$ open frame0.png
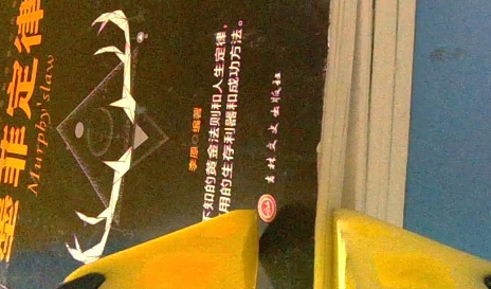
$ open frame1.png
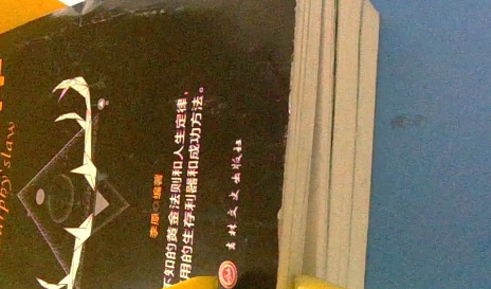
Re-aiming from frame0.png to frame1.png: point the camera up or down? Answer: Up
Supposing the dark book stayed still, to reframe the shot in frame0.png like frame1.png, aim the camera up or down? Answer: Up
